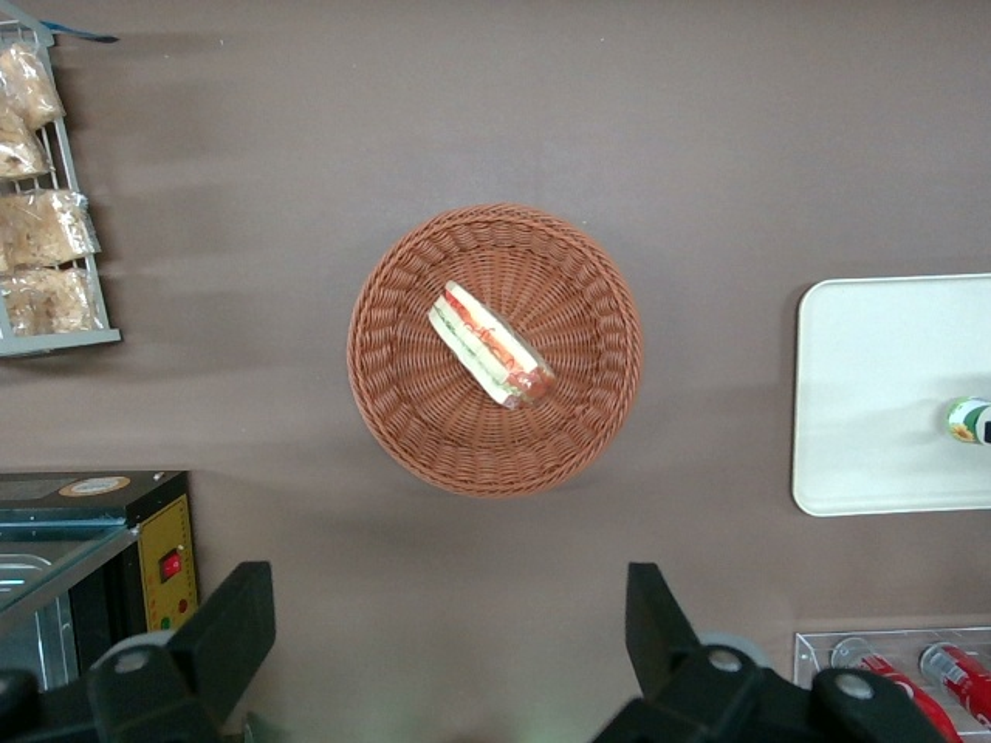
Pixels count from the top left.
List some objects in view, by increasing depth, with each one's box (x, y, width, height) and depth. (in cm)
- black toaster oven: [0, 471, 198, 218], 48.9 cm
- plastic-wrapped bread: [0, 190, 98, 78], 54.5 cm
- plastic-wrapped bread: [429, 282, 125, 127], 55.0 cm
- plastic-wrapped bread: [0, 269, 102, 65], 55.1 cm
- brown wicker basket: [347, 204, 296, 293], 59.8 cm
- white tray: [793, 274, 198, 241], 62.7 cm
- red soda bottle: [832, 638, 131, 105], 69.0 cm

